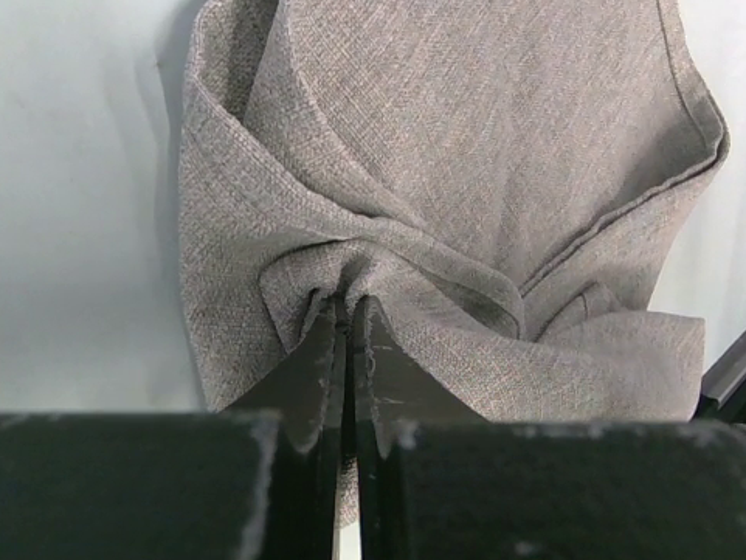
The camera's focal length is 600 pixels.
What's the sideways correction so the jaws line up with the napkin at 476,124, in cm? 3.8cm to the right, approximately.
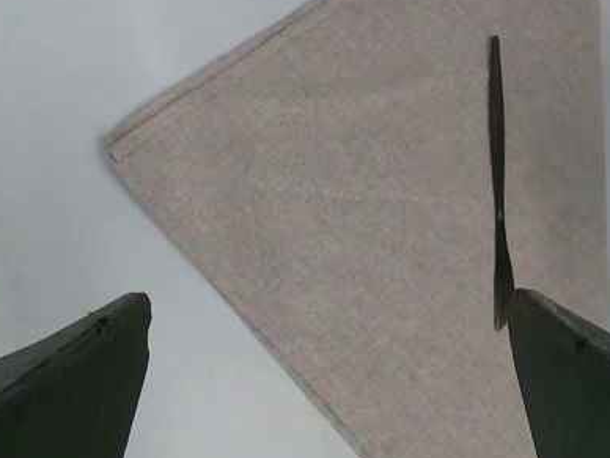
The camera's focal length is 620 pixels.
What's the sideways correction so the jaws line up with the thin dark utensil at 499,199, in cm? 12.0cm to the right, approximately.
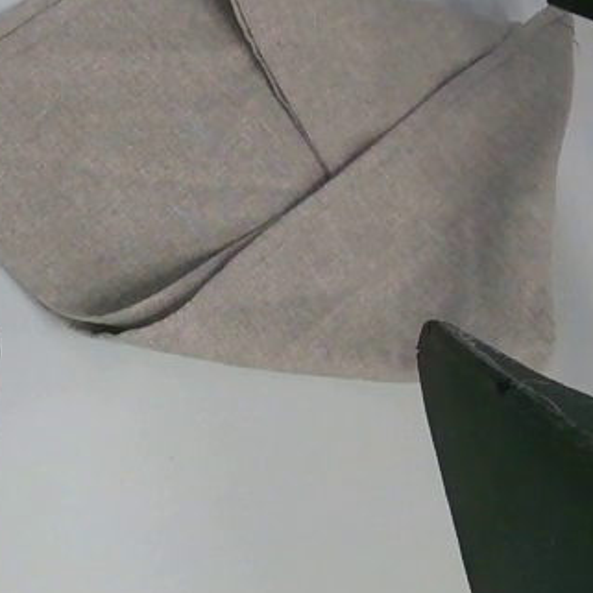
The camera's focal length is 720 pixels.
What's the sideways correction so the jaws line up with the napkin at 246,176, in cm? 2.1cm to the right, approximately.
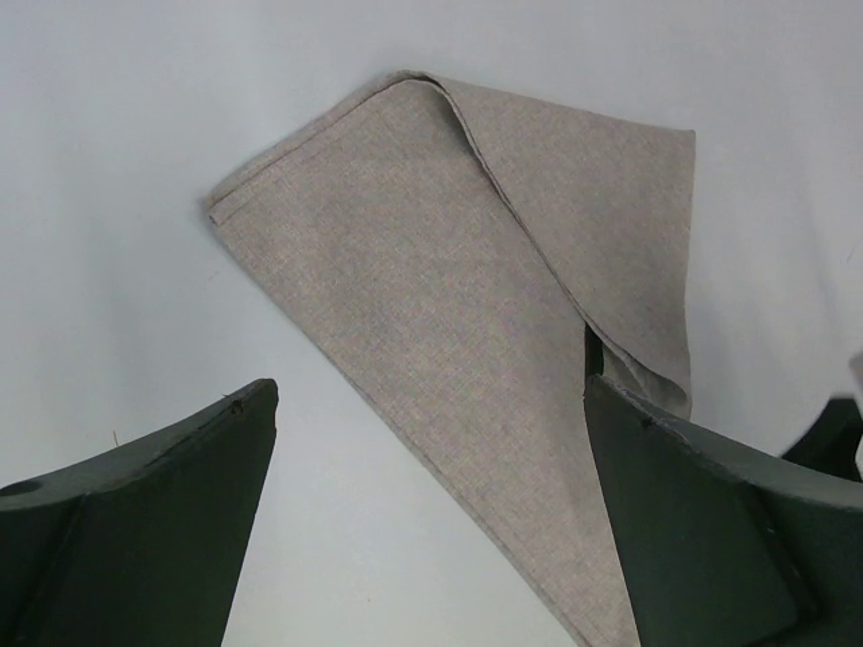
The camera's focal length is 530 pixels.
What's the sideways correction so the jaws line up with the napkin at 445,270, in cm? 0.9cm to the right, approximately.
